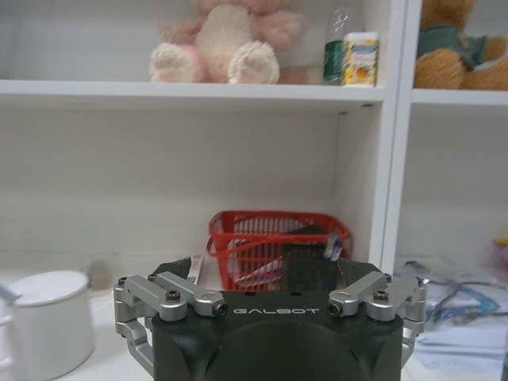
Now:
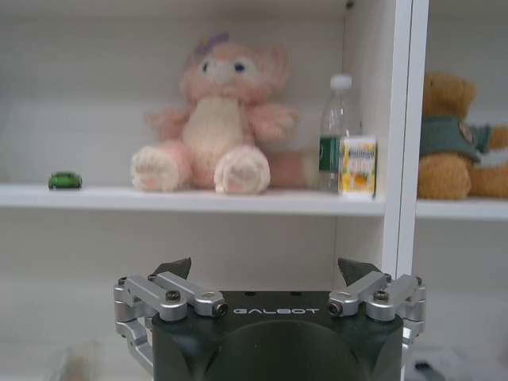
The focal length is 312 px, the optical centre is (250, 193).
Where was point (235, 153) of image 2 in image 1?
[247, 46]
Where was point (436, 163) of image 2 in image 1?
[432, 56]
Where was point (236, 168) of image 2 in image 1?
[248, 59]
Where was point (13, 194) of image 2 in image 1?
[44, 83]
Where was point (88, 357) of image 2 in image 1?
[109, 261]
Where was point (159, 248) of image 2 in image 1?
[172, 163]
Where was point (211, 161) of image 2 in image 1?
[224, 64]
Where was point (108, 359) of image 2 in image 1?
[127, 263]
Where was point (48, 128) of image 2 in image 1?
[62, 47]
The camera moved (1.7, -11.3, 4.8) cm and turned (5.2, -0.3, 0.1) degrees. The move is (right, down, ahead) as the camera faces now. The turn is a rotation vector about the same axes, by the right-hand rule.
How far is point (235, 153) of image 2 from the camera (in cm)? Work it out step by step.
Same point in image 1: (247, 46)
Lens distortion: small
With the camera's turn undone = (247, 46) rotated by (-5.2, 0.3, -0.1) degrees = (248, 79)
Shift in y = 79 - 153 = -74 px
Pixels from centre = 79 - 193 = -114 px
Depth = (focal length * move down - pixels from centre * move ahead) / shift = (312 * (-11.3) - (-114) * 4.8) / (-74) = (-3525.6 - (-547.2)) / (-74) = -2978.4 / (-74) = 40.2 cm
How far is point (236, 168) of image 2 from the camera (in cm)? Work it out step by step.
Same point in image 1: (248, 59)
Lens distortion: small
With the camera's turn undone = (248, 59) rotated by (-5.2, 0.3, -0.1) degrees = (249, 91)
Shift in y = 91 - 168 = -77 px
Pixels from centre = 91 - 193 = -102 px
Depth = (focal length * move down - pixels from centre * move ahead) / shift = (312 * (-11.3) - (-102) * 4.8) / (-77) = (-3525.6 - (-489.6)) / (-77) = -3036 / (-77) = 39.4 cm
